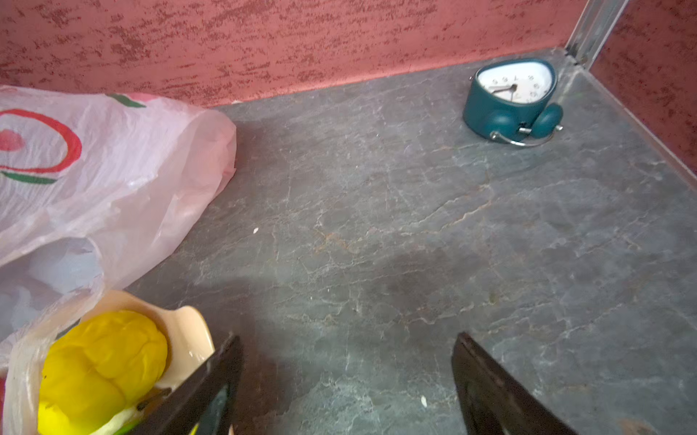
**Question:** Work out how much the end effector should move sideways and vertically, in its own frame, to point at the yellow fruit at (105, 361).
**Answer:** left: 0.156 metres, down: 0.068 metres

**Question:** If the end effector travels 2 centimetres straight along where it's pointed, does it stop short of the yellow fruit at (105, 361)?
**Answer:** yes

